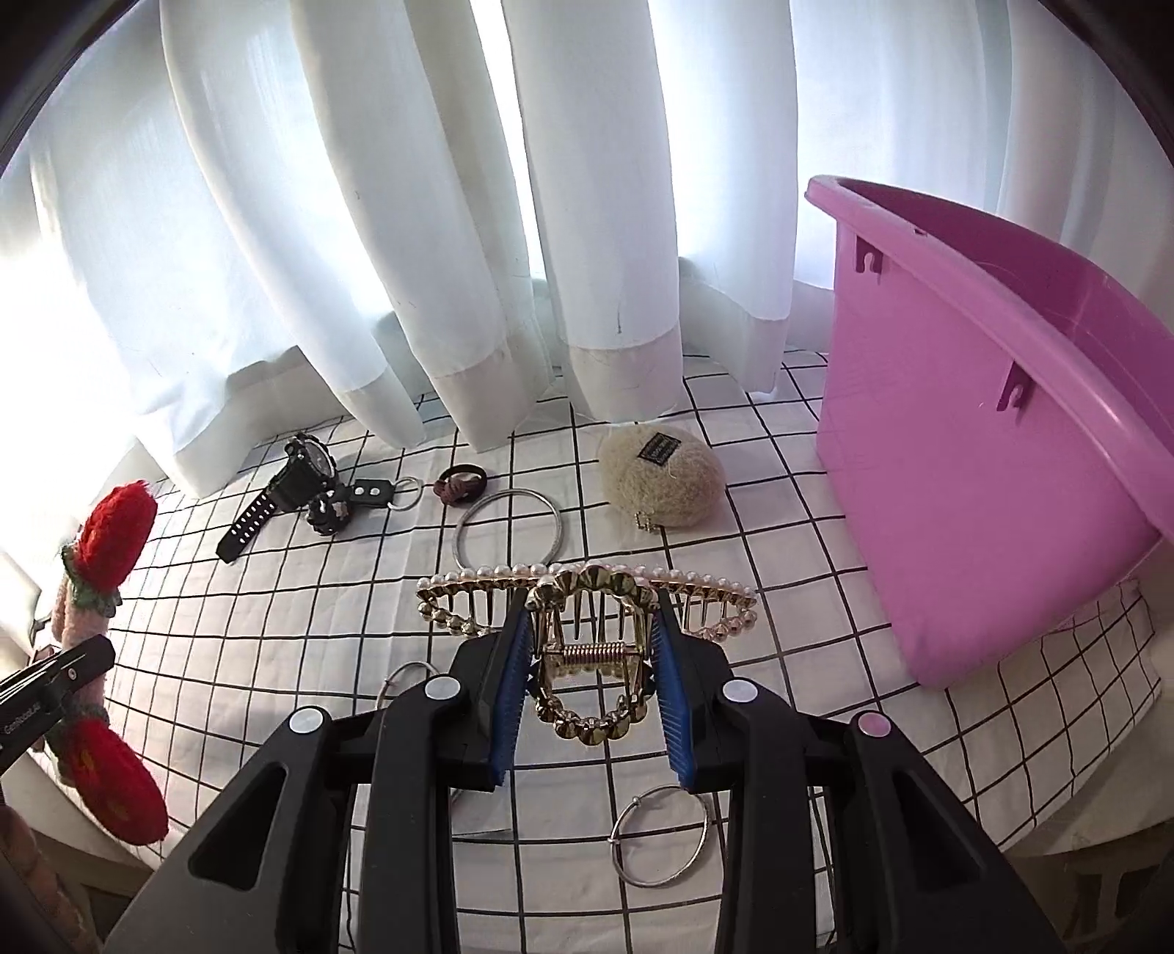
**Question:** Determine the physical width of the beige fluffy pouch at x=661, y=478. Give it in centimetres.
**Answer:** 7.1 centimetres.

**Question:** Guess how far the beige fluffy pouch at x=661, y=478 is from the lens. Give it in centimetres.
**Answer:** 24.2 centimetres.

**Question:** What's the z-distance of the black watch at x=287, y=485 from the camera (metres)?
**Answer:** 0.283 metres.

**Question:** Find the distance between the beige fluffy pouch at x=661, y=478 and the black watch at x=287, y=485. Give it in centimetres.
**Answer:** 26.8 centimetres.

